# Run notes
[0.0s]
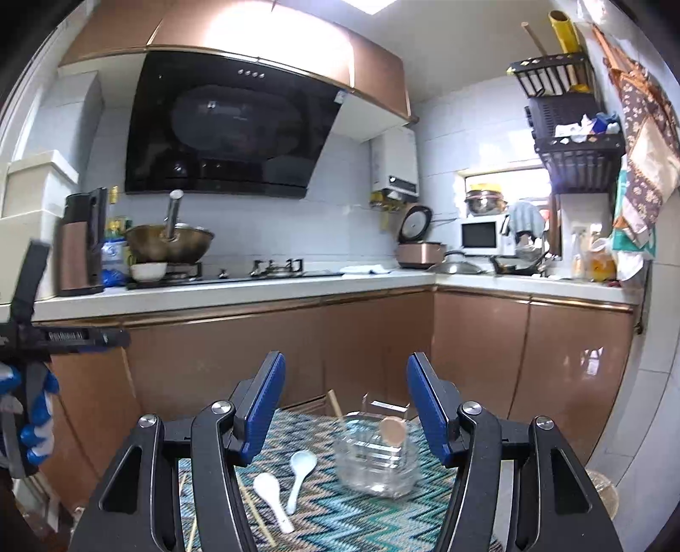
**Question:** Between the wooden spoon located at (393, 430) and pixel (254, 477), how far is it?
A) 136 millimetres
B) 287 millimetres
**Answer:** B

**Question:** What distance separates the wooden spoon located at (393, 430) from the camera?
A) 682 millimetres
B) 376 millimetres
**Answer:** B

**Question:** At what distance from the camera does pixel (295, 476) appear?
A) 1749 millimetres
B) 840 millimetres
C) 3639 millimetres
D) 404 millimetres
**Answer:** D

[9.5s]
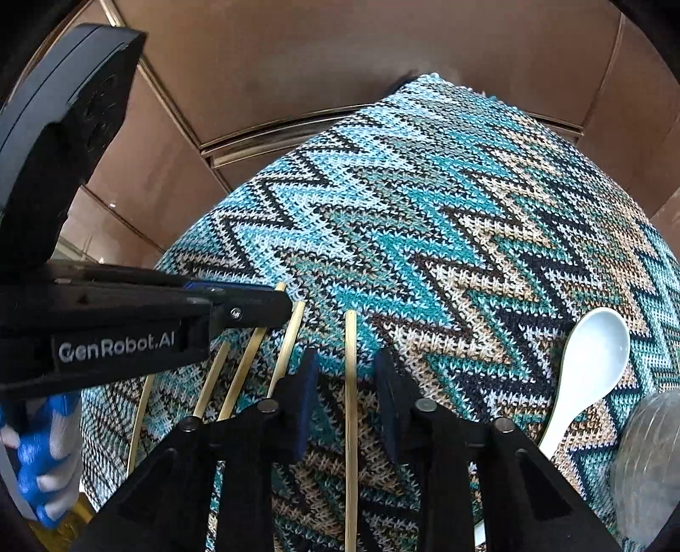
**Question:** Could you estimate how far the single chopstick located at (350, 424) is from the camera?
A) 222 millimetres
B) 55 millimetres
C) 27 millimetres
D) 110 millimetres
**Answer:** D

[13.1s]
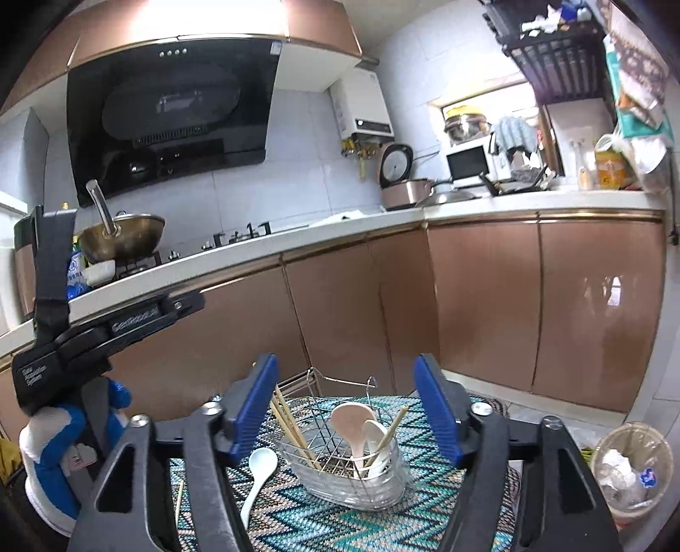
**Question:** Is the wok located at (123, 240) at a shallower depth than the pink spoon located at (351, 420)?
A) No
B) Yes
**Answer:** A

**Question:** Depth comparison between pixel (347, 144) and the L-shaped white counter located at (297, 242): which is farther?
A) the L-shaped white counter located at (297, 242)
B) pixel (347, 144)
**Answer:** B

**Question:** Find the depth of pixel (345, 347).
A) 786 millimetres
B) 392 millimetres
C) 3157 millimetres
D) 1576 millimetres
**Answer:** A

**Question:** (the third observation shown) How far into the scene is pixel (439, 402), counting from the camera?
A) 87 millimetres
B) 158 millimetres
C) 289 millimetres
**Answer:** A

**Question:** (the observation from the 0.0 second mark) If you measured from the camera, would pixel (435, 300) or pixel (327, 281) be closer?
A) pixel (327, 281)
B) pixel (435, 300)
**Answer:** A

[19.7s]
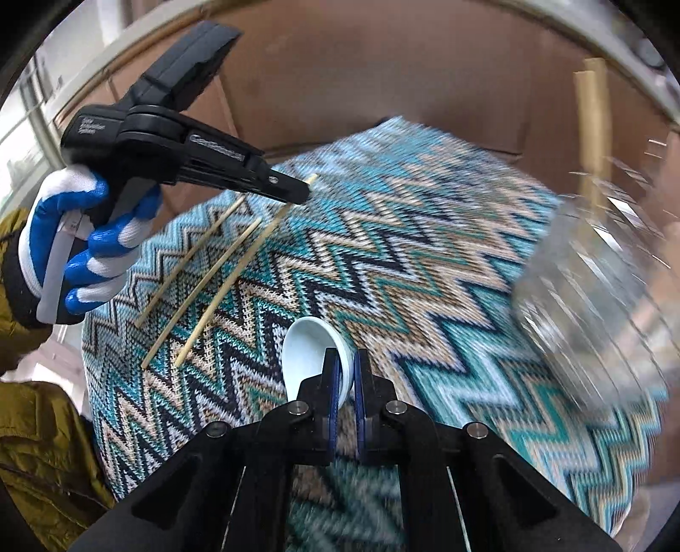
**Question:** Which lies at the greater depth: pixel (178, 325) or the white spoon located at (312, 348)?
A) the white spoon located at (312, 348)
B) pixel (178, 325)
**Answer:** B

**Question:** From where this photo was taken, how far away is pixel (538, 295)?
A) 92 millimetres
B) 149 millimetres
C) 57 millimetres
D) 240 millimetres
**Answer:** B

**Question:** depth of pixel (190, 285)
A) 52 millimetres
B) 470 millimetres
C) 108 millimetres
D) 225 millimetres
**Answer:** D

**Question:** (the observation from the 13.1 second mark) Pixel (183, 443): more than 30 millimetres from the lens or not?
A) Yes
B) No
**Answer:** A

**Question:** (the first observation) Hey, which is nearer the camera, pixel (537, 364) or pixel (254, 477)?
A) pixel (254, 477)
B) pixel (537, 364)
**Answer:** A

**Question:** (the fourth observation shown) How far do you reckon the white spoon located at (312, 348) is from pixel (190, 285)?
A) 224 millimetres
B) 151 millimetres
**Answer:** B

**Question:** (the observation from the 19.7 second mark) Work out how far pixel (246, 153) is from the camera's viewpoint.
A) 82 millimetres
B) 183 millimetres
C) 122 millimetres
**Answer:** C

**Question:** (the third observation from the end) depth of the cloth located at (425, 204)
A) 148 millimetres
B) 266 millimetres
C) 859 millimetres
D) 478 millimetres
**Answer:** A

